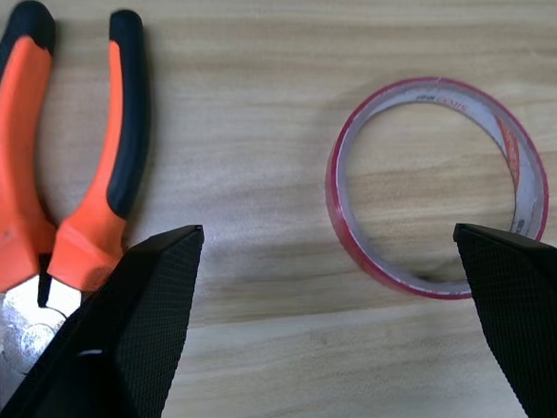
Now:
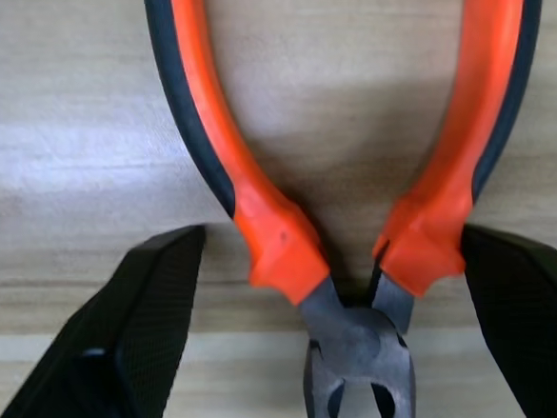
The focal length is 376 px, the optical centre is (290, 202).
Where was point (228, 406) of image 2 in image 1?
out of view
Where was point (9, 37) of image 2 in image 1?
out of view
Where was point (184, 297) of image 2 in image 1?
on the gripper
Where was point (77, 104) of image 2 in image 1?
out of view
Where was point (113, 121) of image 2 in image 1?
out of view
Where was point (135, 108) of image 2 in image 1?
out of view
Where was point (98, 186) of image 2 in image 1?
out of view
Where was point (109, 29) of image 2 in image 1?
out of view
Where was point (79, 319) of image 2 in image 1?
on the gripper
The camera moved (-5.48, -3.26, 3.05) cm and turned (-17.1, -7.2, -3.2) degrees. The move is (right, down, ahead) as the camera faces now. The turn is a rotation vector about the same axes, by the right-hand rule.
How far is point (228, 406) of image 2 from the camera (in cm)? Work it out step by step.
Match in image 1: out of view, so can't triangulate
Estimated depth ≈ 11.5 cm
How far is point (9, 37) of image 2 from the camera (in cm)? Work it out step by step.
Match in image 1: out of view, so can't triangulate
Estimated depth ≈ 9.4 cm
